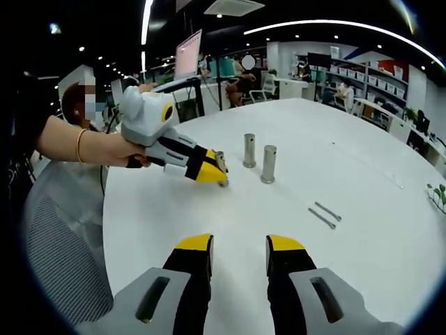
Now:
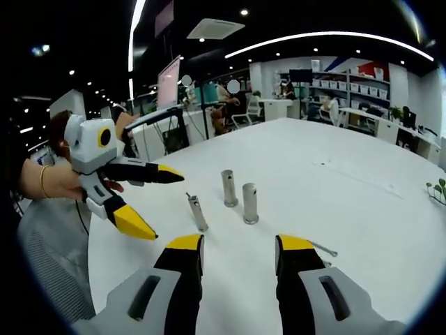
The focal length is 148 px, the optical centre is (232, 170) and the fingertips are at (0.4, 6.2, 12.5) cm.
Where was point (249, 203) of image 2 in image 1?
[268, 163]
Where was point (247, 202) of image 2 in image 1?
[266, 163]
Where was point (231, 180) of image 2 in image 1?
[253, 142]
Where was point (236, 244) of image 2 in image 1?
[254, 199]
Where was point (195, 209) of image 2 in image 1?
[220, 163]
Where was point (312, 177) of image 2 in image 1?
[324, 154]
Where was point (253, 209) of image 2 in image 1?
[271, 170]
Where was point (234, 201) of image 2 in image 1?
[252, 163]
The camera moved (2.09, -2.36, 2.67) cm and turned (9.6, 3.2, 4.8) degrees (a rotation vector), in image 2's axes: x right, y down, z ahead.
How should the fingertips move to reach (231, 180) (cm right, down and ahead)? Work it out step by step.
Same point in image 1: (253, 142)
Lens distortion: too large to triangulate
Depth: about 24.1 cm
Right of the camera = (x - centre x) * depth / focal length = (231 - 232) * 24.1 / 148 = -0.2 cm
Down from the camera = (y - centre y) * depth / focal length = (180 - 170) * 24.1 / 148 = 1.6 cm
Offset = (right, down, depth) - fingertips = (-0.2, 1.6, 24.1) - (0.4, 6.2, 12.5) = (-0.6, -4.6, 11.6) cm
If I closed now, would that point be between the fingertips? no
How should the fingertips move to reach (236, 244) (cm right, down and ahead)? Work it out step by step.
Same point in image 1: (254, 199)
Lens distortion: too large to triangulate
Depth: about 18.8 cm
Right of the camera: about 0.6 cm
Down from the camera: about 10.3 cm
Offset = (right, down, depth) - fingertips = (0.6, 10.3, 18.8) - (0.4, 6.2, 12.5) = (0.2, 4.1, 6.3) cm
If I closed now, would that point be between the fingertips? no
